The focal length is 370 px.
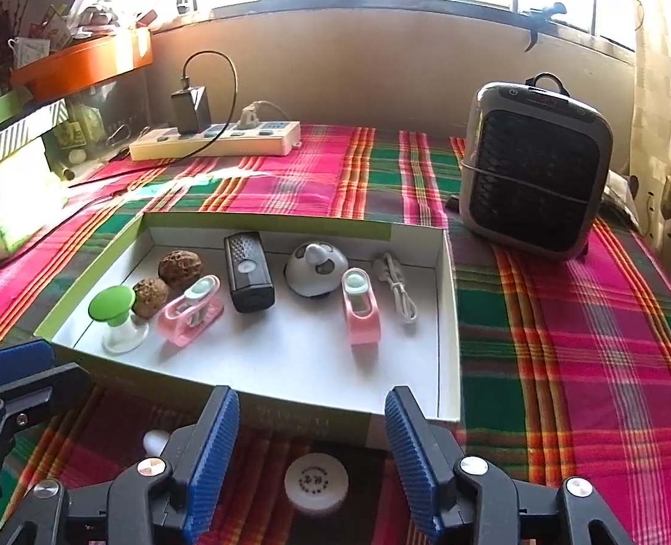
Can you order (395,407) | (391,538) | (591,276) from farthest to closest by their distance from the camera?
(591,276)
(391,538)
(395,407)

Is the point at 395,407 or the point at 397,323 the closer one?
the point at 395,407

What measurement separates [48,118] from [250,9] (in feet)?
1.24

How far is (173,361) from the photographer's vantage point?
203 millimetres

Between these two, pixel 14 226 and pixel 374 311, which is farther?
pixel 14 226

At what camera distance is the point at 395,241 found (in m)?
0.26

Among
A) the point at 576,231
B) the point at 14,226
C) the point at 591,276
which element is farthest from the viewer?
the point at 14,226

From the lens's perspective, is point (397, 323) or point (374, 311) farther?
point (397, 323)

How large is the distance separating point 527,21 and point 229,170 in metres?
0.51

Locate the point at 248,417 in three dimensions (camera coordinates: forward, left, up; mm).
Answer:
(162, 41, -68)

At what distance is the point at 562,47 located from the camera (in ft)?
1.41

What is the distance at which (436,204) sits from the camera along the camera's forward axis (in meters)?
0.35

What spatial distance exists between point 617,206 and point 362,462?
0.42m

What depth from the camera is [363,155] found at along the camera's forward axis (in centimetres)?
45.2

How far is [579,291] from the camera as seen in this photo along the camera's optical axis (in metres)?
0.25

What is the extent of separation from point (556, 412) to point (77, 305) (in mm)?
310

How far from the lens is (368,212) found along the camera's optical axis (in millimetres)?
334

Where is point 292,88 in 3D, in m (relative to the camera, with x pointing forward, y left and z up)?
(0.586, 0.070, 0.322)

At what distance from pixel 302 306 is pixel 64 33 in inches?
23.62

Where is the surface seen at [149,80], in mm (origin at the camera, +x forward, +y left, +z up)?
(600, 357, 392)

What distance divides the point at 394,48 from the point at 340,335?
1.652 ft

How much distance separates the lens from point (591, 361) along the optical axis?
0.654 feet

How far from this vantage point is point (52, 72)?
416 millimetres
